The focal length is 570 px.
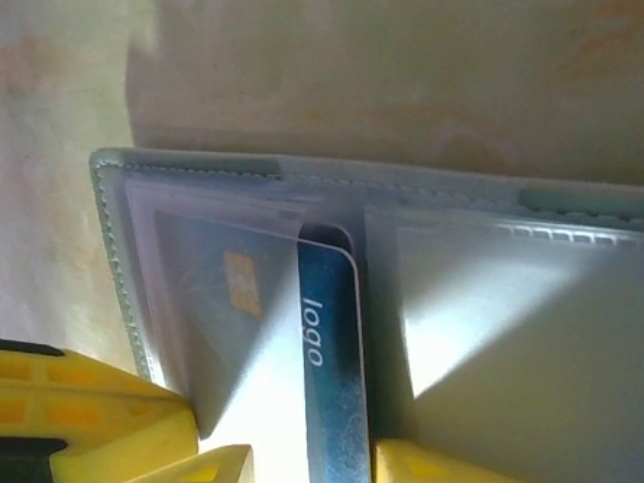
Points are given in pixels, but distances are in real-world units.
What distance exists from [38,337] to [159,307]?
113 millimetres

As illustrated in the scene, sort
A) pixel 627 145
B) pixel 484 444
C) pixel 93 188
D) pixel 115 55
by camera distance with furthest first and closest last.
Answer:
pixel 93 188
pixel 115 55
pixel 484 444
pixel 627 145

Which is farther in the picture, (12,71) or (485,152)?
(12,71)

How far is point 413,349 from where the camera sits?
0.286 ft

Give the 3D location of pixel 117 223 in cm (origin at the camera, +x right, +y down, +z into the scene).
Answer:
(-5.2, -0.5, 14.1)

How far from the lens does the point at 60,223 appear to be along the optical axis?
0.568ft

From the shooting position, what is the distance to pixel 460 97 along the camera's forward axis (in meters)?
0.076

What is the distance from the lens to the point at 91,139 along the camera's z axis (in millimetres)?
145

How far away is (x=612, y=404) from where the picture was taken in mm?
71

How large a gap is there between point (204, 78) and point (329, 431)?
0.070 metres

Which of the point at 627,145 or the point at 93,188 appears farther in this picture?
the point at 93,188

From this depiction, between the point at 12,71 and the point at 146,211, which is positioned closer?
the point at 146,211

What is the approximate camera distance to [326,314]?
8.9 centimetres

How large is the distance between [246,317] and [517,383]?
51 mm

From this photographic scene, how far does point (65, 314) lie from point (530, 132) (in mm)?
170

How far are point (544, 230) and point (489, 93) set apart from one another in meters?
0.019

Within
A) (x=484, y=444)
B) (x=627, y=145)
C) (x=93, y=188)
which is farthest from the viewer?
(x=93, y=188)

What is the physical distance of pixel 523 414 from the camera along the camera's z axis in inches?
3.13

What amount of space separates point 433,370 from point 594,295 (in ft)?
0.089

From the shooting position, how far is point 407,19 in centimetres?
7.8

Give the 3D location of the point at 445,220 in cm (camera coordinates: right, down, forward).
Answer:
(1.7, -0.3, 7.9)

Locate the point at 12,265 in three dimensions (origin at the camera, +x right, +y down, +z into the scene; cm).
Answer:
(-12.1, 0.9, 21.4)

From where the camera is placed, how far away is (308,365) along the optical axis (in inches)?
3.74
